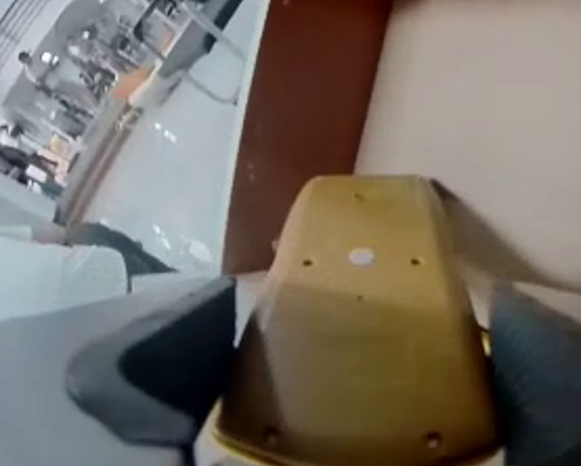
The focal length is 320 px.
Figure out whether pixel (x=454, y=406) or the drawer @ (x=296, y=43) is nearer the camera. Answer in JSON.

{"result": "pixel (x=454, y=406)"}

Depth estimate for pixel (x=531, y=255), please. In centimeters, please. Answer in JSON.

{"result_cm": 14}

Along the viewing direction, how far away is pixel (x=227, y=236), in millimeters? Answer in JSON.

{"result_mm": 218}

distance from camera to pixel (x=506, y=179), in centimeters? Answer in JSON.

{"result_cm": 14}

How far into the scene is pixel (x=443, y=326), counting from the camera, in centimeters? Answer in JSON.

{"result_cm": 8}

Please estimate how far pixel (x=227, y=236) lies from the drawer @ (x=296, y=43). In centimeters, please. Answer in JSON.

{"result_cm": 13}

